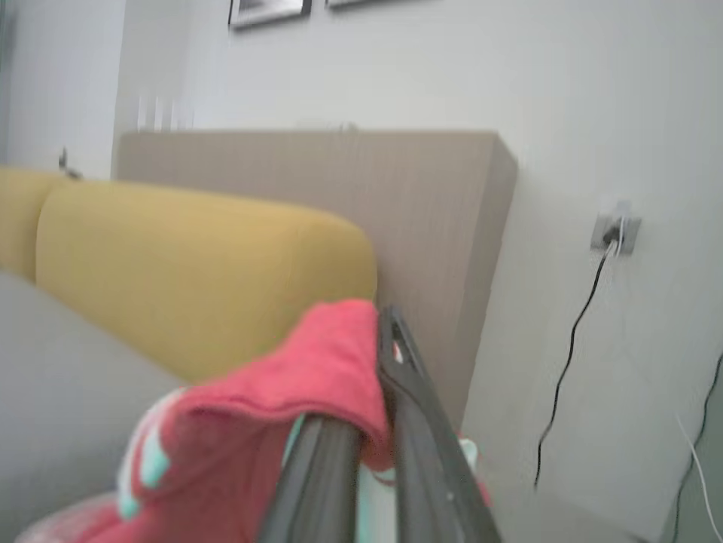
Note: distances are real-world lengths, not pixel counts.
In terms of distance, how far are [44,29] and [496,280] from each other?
8.492 feet

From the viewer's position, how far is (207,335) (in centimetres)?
68.3

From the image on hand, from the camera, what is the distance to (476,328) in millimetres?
935

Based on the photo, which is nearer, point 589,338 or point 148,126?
point 589,338

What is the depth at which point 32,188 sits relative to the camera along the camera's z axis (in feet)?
4.101

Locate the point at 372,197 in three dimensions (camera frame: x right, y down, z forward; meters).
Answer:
(0.026, -0.173, 0.867)

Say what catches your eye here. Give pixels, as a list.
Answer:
- red cloth (251, 422)
- black cable (612, 234)

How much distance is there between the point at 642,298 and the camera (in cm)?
82.2

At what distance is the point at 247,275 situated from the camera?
64.3cm

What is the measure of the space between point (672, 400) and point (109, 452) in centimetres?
109.0

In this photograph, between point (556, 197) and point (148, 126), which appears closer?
point (556, 197)

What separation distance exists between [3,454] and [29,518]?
0.251ft

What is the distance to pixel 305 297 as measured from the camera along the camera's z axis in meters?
0.639

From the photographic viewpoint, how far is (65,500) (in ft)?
1.338

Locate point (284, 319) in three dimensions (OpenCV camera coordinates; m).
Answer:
(-0.131, 0.081, 0.626)

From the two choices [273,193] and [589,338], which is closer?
[589,338]

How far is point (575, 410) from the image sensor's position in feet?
2.919

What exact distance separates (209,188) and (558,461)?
1279 millimetres
